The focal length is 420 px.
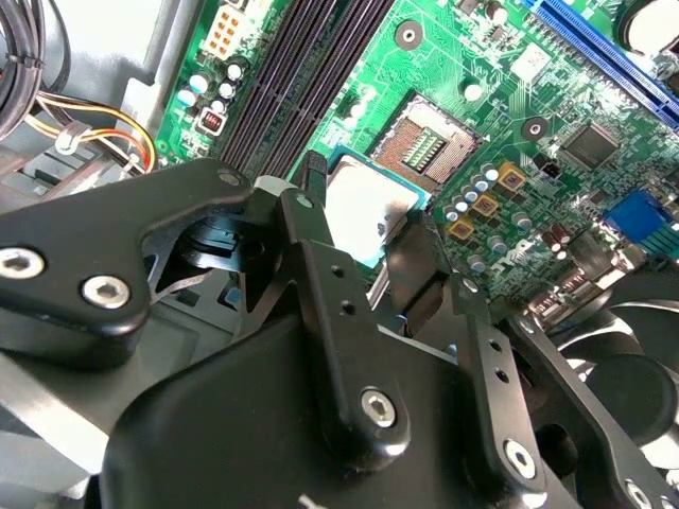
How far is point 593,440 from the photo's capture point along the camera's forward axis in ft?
0.32

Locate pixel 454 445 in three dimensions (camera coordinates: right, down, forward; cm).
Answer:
(2.1, 3.5, 7.5)

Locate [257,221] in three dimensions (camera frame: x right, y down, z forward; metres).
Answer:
(-0.021, -0.008, 0.107)

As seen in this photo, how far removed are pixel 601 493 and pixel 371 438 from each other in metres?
0.06

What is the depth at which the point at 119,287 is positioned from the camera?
0.07 m

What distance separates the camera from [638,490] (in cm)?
8.6

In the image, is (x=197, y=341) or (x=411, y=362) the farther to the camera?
(x=197, y=341)

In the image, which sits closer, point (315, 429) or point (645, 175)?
point (315, 429)

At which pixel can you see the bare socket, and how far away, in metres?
(430, 143), 0.206 metres

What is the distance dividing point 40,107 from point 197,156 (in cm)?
7.1

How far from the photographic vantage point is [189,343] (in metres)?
0.29

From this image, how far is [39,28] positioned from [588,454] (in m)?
0.23

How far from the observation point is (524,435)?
77 mm

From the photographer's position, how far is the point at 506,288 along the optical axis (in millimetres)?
259

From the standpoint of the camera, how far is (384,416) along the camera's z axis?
6.5 centimetres

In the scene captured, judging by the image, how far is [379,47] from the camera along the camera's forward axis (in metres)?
0.18

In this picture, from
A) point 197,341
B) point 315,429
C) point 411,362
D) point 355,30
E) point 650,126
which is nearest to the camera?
point 315,429
